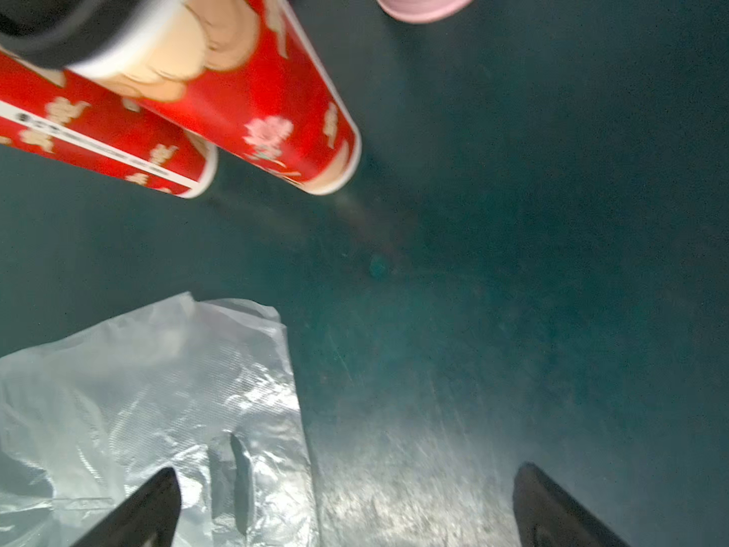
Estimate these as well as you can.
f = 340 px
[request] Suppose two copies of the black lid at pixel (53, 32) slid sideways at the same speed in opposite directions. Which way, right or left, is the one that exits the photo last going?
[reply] right
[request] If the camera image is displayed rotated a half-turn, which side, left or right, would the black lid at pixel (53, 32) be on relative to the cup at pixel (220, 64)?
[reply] right
